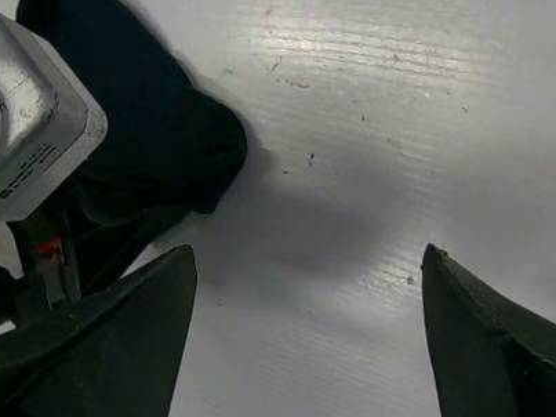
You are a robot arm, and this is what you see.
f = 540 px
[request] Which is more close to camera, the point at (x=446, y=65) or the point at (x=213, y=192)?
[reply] point at (x=446, y=65)
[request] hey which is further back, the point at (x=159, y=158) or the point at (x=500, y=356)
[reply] point at (x=159, y=158)
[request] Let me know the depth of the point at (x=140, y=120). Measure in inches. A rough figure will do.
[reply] 12
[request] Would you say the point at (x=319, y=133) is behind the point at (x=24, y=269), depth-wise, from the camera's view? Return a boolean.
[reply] True
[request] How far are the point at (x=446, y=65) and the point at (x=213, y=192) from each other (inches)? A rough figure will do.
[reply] 5
